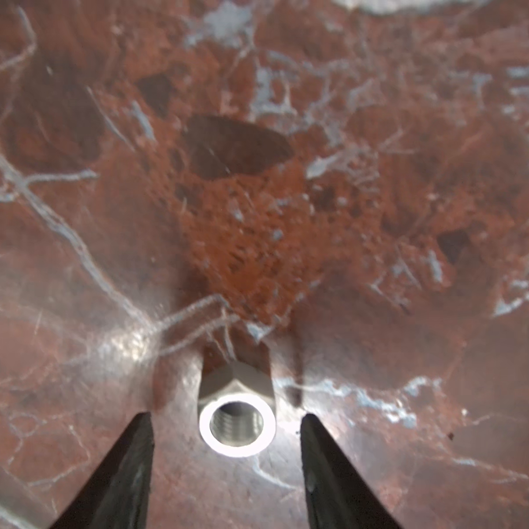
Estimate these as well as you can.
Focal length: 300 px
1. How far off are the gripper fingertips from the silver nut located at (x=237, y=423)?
0.6 centimetres
